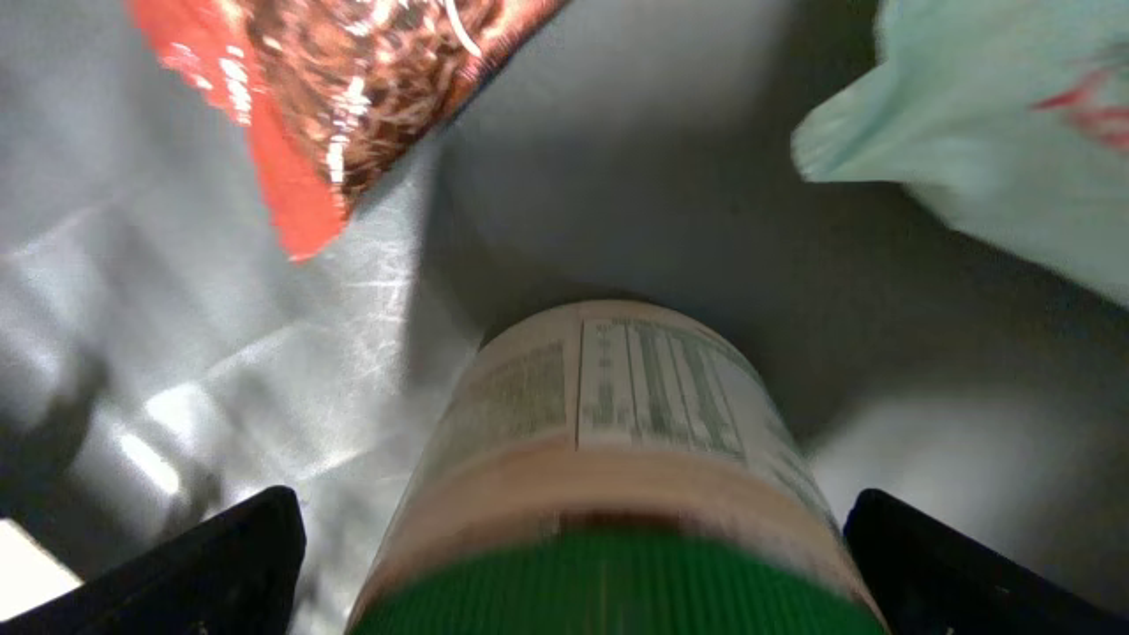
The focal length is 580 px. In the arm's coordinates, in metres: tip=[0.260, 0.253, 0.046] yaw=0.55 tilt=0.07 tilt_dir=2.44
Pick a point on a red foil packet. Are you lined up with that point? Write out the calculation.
Red foil packet: at (353, 106)
Spot straight below the gripper: (567, 425)
Offset right in the image: about -0.031 m
Offset up in the image: about 0.064 m
Image right, in the arm's axes = (cos(yaw), sin(yaw)) = (cos(0.55), sin(0.55)) = (0.853, 0.523)
Image up, in the arm's axes = (-sin(yaw), cos(yaw)) = (-0.523, 0.853)
Move = offset right * image right + offset up * image up = -0.031 * (0.853, 0.523) + 0.064 * (-0.523, 0.853) = (-0.060, 0.038) m
Target = tip + move = (0.260, 0.253) + (-0.060, 0.038) = (0.200, 0.291) m
Distance to move = sqrt((-0.060)^2 + 0.038^2) = 0.071 m
Lined up (within 0.02 m)? 0.071 >= 0.02, so no
